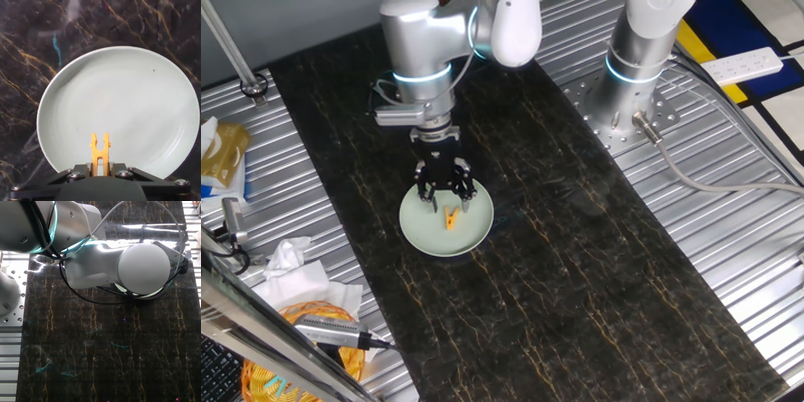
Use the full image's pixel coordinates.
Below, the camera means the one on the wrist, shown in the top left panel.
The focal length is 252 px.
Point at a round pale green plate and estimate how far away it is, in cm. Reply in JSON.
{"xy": [119, 89], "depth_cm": 31.6}
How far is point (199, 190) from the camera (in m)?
0.383
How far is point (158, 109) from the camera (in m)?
0.328
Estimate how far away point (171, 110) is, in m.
0.327
